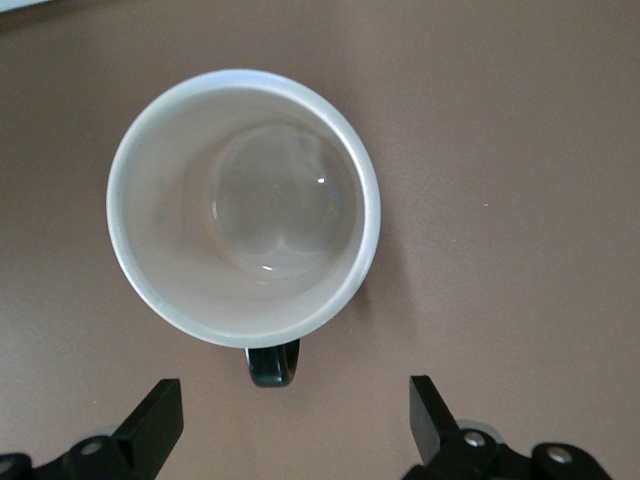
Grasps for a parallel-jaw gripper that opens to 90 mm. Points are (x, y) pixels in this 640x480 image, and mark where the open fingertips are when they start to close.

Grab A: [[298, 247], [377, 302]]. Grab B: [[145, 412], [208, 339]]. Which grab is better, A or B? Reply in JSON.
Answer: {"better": "A", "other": "misses"}

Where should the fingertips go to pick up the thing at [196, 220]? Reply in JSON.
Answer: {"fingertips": [[163, 325], [234, 248]]}

